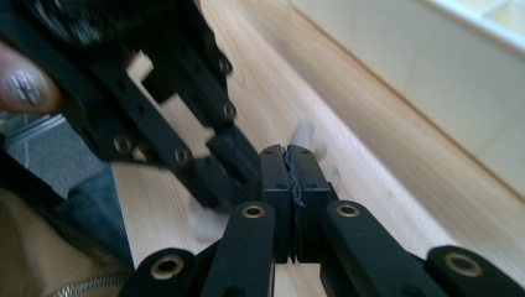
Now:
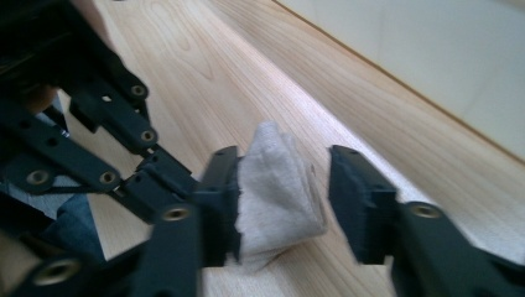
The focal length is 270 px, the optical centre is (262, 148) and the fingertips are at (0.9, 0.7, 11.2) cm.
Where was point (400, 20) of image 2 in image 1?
[432, 63]
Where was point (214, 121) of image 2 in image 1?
[244, 128]
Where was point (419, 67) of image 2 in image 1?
[442, 105]
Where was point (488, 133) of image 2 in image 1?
[498, 172]
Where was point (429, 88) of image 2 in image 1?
[448, 124]
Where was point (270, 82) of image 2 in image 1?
[299, 96]
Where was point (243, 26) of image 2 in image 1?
[277, 40]
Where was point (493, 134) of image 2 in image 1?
[503, 174]
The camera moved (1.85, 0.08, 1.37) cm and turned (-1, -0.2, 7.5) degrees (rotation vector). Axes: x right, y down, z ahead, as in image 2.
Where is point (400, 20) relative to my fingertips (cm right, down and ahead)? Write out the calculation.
Match in image 1: (432, 63)
Lens distortion: small
Without the rotation = (432, 63) rotated by (1, 0.2, -7.5) degrees = (421, 36)
Disparity in x = 421 - 400 = 21 px
Pixels from centre = 421 - 262 = 159 px
Depth = (focal length × move right - pixels from centre × move ahead) / disparity = (270 × 1.85 - 159 × 1.37) / 21 = (499.5 - 217.83) / 21 = 281.67 / 21 = 13.4 cm
Right of the camera = (x - centre x) × depth / focal length = (400 - 262) × 13.4 / 270 = 6.8 cm
Down from the camera = (y - centre y) × depth / focal length = (20 - 148) × 13.4 / 270 = -6.4 cm
Offset = (right, down, depth) - fingertips = (6.8, -6.4, 13.4) - (0.9, 0.7, 11.2) = (5.9, -7.1, 2.2) cm
If I closed now, would that point be between the fingertips? no
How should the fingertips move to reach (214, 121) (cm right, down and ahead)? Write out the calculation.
Match in image 1: (244, 128)
Lens distortion: small
Without the rotation = (244, 128) rotated by (1, 0.2, -7.5) degrees = (242, 126)
Disparity in x = 242 - 214 = 28 px
Pixels from centre = 242 - 262 = -20 px
Depth = (focal length × move right - pixels from centre × move ahead) / disparity = (270 × 1.85 - (-20) × 1.37) / 28 = (499.5 - (-27.4)) / 28 = 526.9 / 28 = 18.8 cm
Right of the camera = (x - centre x) × depth / focal length = (214 - 262) × 18.8 / 270 = -3.3 cm
Down from the camera = (y - centre y) × depth / focal length = (121 - 148) × 18.8 / 270 = -1.9 cm
Offset = (right, down, depth) - fingertips = (-3.3, -1.9, 18.8) - (0.9, 0.7, 11.2) = (-4.2, -2.6, 7.6) cm
If I closed now, would that point be between the fingertips? no
